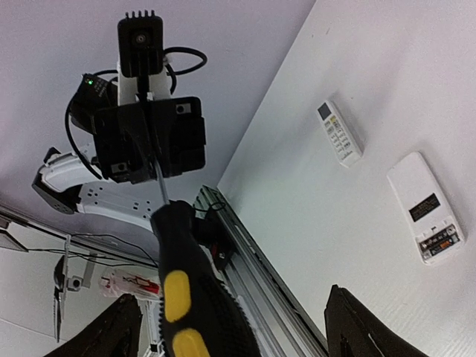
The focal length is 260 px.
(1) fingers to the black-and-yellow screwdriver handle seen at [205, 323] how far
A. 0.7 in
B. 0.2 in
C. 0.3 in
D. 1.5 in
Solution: D
